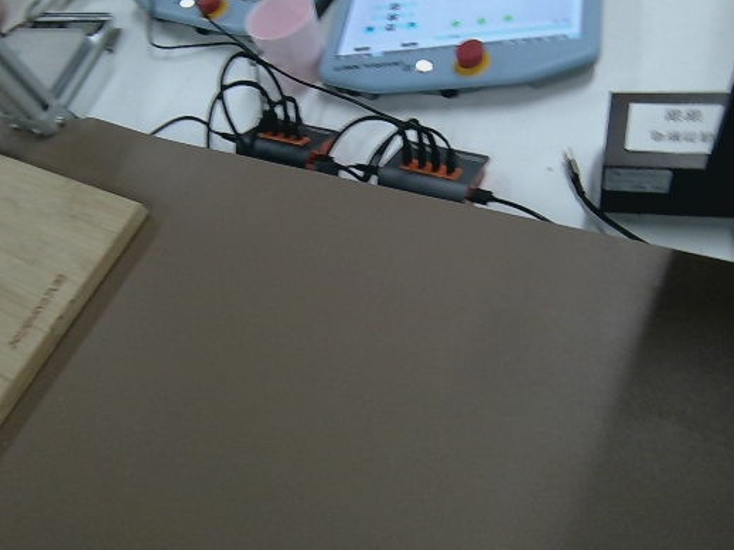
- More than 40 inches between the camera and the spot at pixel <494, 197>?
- No
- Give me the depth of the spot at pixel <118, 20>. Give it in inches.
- It's about 36.4 inches away.
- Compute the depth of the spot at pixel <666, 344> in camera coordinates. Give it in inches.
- Somewhere near 16.0 inches.
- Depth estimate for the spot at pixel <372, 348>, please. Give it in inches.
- Depth: 18.2 inches.
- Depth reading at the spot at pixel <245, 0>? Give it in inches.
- 32.2 inches or so.
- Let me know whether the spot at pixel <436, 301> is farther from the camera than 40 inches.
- No
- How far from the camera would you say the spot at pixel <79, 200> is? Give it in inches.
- That's 23.3 inches.
